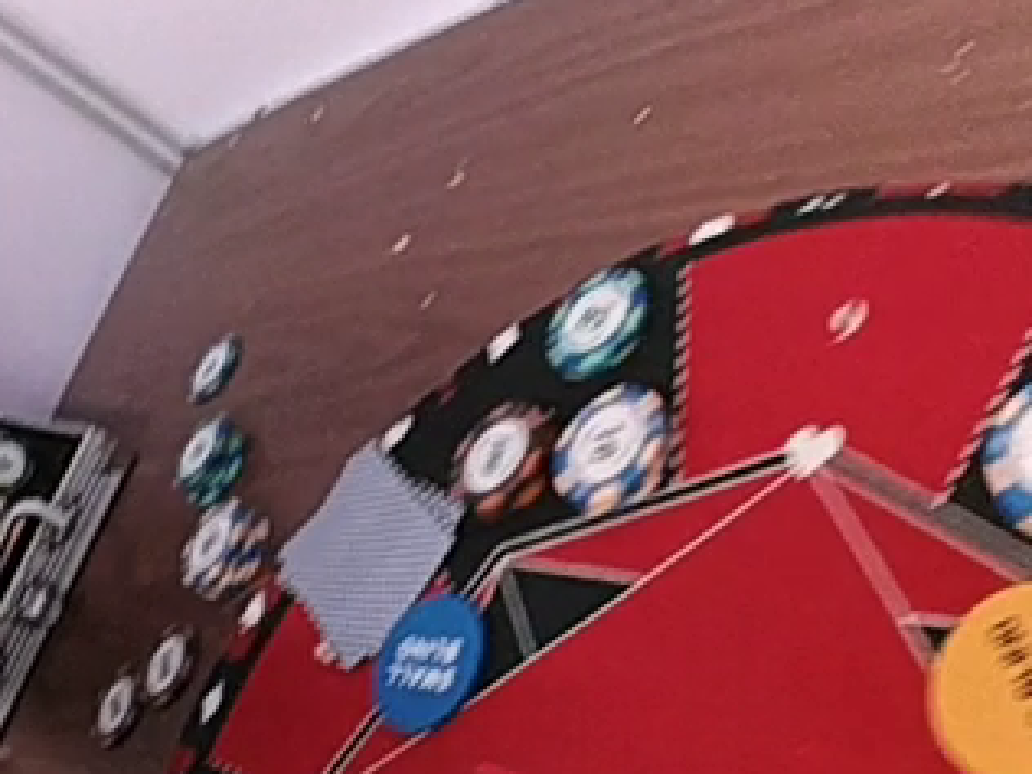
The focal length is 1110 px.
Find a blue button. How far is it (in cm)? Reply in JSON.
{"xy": [432, 654], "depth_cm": 36.3}
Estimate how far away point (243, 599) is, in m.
0.478
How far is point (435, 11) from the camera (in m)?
0.625
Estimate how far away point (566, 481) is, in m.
0.346
